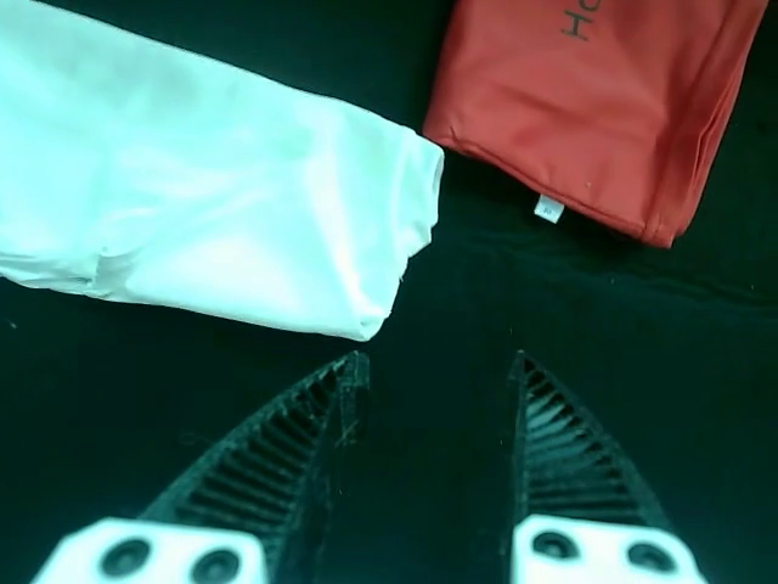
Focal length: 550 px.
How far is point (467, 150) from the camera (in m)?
0.286
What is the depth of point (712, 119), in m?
0.303
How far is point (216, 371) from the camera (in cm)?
29.2
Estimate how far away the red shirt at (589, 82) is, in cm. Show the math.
Actual span ≈ 16.5 cm
Edges: (445, 34), (725, 128)
Span in pixels = √((725 - 445)² + (128 - 34)²) = 295 px
Distance from the camera = focal length · actual span / span in pixels = 550 · 16.5 / 295 = 30.8 cm
